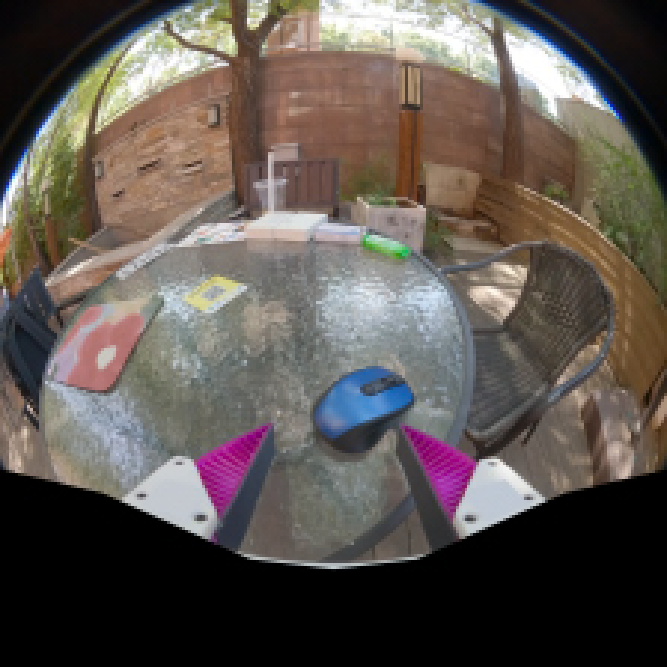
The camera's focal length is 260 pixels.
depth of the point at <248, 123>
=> 214.1 centimeters
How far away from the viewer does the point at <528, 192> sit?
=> 187.2 centimeters
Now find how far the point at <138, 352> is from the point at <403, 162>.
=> 228.1 centimeters
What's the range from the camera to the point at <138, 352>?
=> 27.8 centimeters
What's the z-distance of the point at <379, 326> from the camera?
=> 31.8 centimeters
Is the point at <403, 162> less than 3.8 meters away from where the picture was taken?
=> yep
